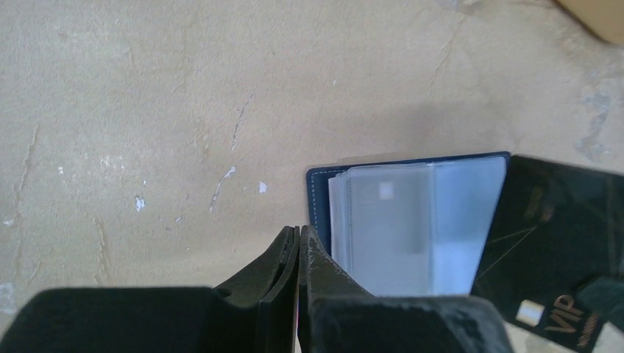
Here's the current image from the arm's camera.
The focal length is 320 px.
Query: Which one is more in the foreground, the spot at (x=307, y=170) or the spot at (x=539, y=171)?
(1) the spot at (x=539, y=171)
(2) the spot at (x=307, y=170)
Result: (1) the spot at (x=539, y=171)
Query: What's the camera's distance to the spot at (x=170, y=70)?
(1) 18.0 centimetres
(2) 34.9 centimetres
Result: (1) 18.0 centimetres
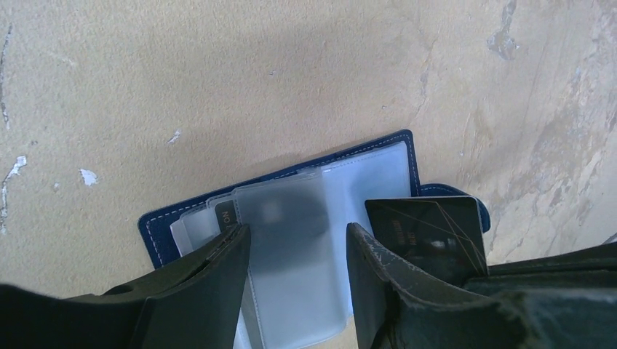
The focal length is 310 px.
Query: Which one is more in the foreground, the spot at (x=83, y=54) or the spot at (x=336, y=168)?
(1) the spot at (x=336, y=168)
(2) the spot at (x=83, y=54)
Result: (2) the spot at (x=83, y=54)
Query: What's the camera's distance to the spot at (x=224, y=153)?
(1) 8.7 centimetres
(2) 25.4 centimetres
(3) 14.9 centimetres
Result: (3) 14.9 centimetres
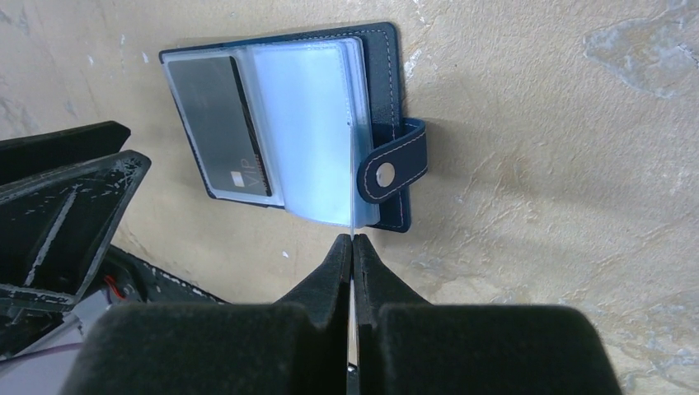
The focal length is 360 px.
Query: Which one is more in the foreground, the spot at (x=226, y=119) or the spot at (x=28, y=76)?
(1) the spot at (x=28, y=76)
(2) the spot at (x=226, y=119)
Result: (2) the spot at (x=226, y=119)
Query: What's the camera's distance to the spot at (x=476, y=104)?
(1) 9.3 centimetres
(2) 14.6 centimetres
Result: (2) 14.6 centimetres
